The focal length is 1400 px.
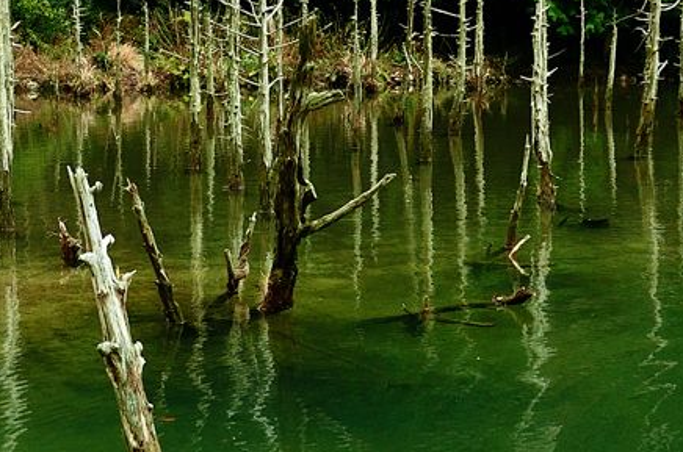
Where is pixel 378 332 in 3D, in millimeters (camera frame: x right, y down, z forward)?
(347, 997, 13191)

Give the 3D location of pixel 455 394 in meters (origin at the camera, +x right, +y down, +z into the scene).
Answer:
(0.90, 1.34, 11.16)

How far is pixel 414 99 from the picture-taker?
43281mm

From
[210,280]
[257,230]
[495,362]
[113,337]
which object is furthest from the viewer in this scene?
[257,230]

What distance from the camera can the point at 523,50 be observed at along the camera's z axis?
162 feet

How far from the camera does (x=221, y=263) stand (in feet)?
55.2

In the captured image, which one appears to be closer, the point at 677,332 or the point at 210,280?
the point at 677,332

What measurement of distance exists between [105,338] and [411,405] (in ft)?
10.7

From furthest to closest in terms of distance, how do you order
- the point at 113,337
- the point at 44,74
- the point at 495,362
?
the point at 44,74 > the point at 495,362 > the point at 113,337

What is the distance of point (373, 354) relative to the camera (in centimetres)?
1243

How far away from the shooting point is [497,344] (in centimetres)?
1262

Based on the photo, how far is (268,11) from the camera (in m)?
19.0

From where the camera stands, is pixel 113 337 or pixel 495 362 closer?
pixel 113 337

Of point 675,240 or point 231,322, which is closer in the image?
point 231,322

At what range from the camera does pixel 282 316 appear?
1381 centimetres

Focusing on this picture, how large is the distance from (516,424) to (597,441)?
670 millimetres

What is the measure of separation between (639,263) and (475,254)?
2000mm

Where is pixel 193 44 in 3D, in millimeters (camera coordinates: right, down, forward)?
(-2506, -3082, 23800)

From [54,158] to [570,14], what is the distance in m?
20.2

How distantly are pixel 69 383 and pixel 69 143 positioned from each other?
20348mm

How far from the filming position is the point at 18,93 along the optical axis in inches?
1752

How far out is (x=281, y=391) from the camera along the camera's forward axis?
11.4m

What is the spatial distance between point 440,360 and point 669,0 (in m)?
33.9
